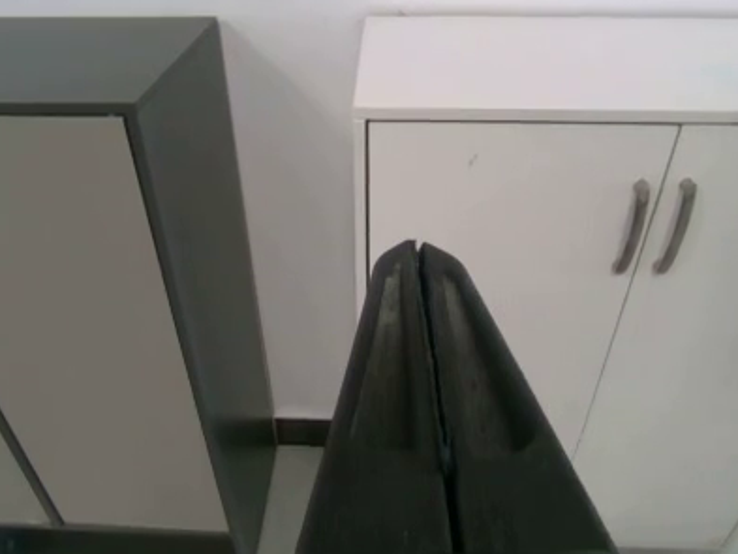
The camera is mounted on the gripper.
[INFO] the white cabinet at (671, 301)–the spot at pixel (280, 124) distance (millimeters): 489
[INFO] depth offset the spot at pixel (29, 434) relative to the spot at pixel (639, 307) (millimeters): 151
[INFO] nearer to lens (the spot at pixel (656, 124) / the spot at pixel (718, 297)): spot at pixel (656, 124)
[INFO] deeper of the spot at pixel (128, 132) and the white cabinet at (671, 301): white cabinet at (671, 301)
[INFO] greater camera distance (the spot at pixel (280, 124), the spot at pixel (87, 230)): spot at pixel (280, 124)
